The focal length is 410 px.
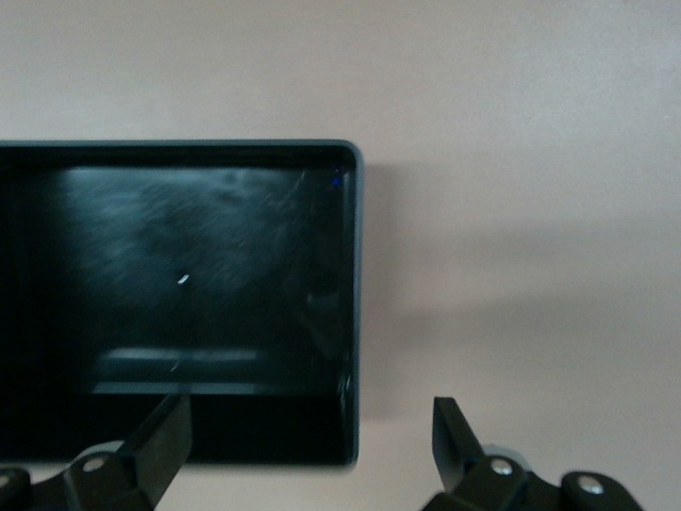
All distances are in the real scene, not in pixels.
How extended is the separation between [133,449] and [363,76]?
0.322 meters

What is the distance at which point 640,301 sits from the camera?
0.383m

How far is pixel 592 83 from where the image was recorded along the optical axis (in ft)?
1.140

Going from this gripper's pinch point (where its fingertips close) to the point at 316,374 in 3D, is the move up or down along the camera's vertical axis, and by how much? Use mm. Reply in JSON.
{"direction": "down", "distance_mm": 52}

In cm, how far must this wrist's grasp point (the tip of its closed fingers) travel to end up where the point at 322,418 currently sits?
21.5

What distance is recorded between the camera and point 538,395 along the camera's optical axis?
0.401 m

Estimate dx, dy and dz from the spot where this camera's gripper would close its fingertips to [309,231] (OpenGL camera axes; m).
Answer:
(-0.020, 0.083, -0.204)

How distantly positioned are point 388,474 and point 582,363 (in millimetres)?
221

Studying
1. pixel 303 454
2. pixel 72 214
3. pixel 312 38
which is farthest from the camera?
pixel 72 214

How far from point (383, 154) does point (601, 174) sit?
0.637 feet

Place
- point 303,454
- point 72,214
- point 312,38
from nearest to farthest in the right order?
point 303,454, point 312,38, point 72,214

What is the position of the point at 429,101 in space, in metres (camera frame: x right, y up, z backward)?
(0.074, 0.133, -0.351)

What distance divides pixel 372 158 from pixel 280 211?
0.307 ft

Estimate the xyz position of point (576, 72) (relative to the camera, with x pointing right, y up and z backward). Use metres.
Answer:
(0.198, 0.156, -0.346)

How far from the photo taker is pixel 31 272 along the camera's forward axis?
1.230ft

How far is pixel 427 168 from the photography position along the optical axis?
14.25 inches

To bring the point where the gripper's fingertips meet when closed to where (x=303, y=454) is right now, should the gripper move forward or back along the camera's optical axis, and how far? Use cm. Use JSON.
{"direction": "forward", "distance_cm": 15.4}

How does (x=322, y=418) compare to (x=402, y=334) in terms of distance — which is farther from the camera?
(x=402, y=334)

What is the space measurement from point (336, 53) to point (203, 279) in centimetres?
22.9

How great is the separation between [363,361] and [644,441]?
295 millimetres

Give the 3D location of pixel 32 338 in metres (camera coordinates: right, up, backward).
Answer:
(-0.289, -0.075, -0.379)

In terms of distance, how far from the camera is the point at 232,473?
418 mm

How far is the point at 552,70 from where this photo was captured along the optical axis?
346 mm

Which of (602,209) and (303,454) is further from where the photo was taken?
(602,209)

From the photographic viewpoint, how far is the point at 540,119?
353 millimetres

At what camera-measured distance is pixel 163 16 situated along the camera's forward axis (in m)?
0.340
